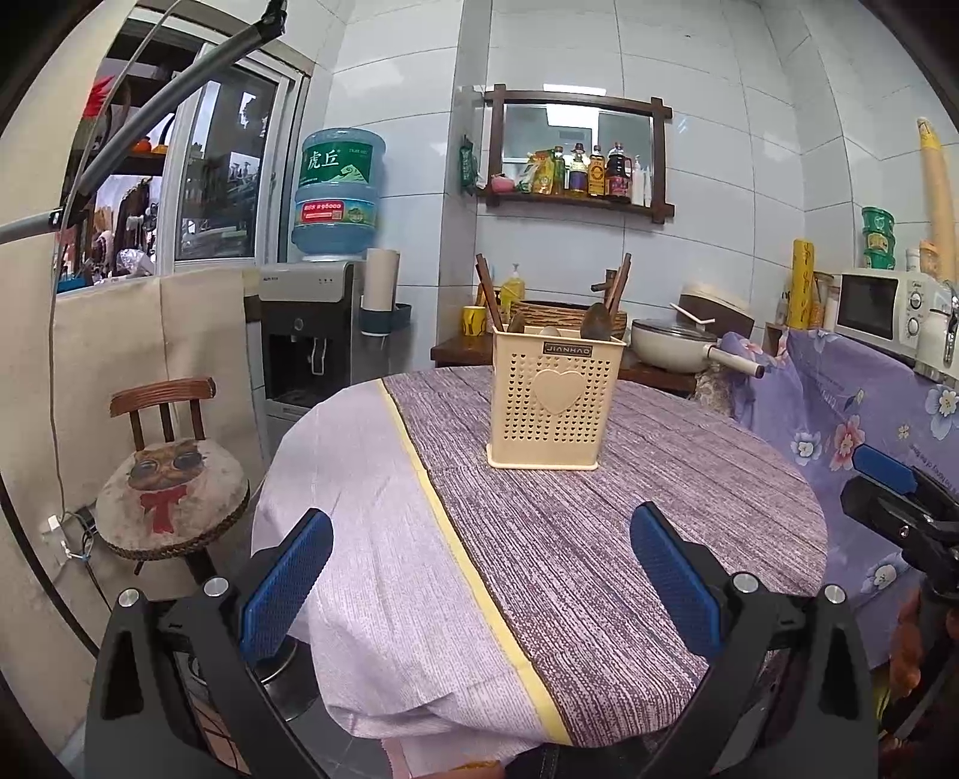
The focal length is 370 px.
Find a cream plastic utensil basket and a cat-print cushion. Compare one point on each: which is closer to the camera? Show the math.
Cream plastic utensil basket: pixel (551, 385), depth: about 38.1 cm
Cat-print cushion: pixel (171, 493), depth: about 42.0 cm
Comparison: 38.1 < 42.0
Closer: cream plastic utensil basket
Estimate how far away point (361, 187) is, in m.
0.859
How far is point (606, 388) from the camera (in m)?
0.386
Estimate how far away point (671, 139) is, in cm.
106.2
